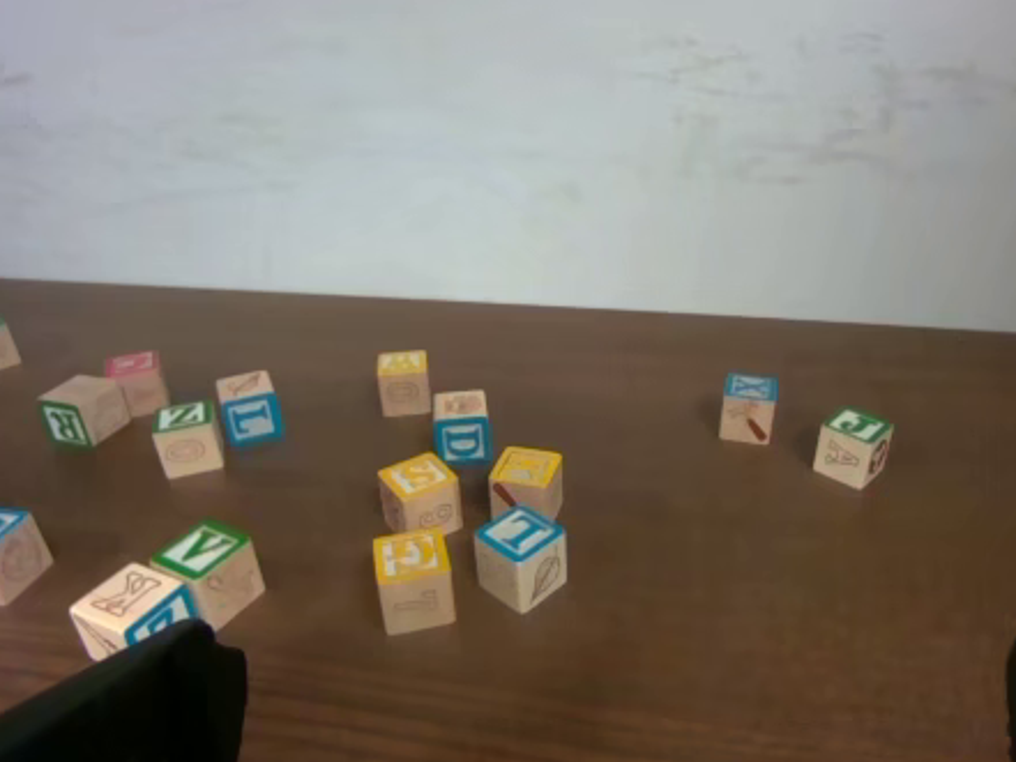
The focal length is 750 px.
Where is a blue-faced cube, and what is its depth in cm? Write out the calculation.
Pixel: (249, 394)
Edges: (243, 376), (256, 442)
Span in pixels = √((256 − 243)² + (442 − 376)²) = 67 px
Real span ≈ 4.0 cm
Depth = focal length × real span / span in pixels = 750 × 4.0 / 67 = 44.8 cm
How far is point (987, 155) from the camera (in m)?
0.543
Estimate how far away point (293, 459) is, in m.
0.435
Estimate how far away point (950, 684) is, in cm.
30.0
